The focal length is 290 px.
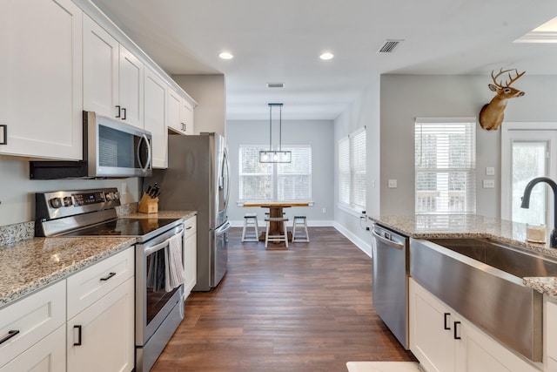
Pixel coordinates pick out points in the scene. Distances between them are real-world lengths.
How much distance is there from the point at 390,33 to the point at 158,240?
2.90 m

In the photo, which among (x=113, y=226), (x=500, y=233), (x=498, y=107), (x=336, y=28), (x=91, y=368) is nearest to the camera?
(x=91, y=368)

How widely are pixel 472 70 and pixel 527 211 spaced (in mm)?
2208

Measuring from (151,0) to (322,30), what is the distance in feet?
5.07

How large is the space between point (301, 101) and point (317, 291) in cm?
365

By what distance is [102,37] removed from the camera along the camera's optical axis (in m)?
1.88

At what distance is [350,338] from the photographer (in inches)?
88.4

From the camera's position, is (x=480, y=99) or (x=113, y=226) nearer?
(x=113, y=226)

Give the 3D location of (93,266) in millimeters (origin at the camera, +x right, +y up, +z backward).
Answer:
(-854, -370, -1333)

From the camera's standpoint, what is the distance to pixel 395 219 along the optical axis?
2453 millimetres

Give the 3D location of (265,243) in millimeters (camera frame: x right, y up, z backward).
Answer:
(-232, -1056, -5305)

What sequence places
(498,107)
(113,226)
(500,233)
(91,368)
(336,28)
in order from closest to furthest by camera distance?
(91,368) → (500,233) → (113,226) → (336,28) → (498,107)

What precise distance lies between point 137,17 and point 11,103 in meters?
1.82

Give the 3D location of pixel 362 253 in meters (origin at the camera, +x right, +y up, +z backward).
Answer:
(1.37, -1.11, -4.70)

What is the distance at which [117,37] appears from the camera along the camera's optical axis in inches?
81.1

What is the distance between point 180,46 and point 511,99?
15.0 feet

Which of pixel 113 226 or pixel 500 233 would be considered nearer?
pixel 500 233

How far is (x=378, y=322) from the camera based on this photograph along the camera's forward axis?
8.18ft

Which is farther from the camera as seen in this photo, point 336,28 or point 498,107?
point 498,107

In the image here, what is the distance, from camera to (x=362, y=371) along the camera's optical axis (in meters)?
1.86

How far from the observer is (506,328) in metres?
1.14

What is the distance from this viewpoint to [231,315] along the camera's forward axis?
263 cm

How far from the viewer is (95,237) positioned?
5.59 ft
